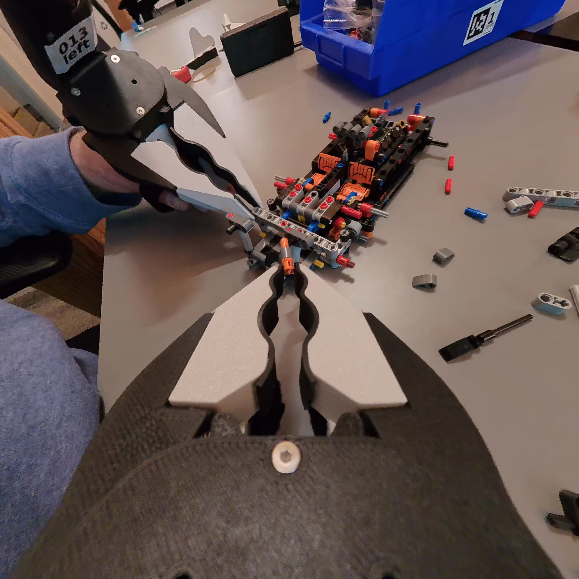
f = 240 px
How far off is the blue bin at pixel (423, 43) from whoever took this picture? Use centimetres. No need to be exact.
Its depth is about 28 centimetres.
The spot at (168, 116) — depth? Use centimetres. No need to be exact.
Around 20 centimetres.
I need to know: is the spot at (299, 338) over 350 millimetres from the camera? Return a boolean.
false
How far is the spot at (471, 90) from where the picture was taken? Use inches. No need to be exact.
I'd say 11 inches.
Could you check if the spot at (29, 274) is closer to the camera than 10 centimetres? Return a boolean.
false
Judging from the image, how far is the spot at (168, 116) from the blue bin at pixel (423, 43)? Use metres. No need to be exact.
About 0.30 metres apart.
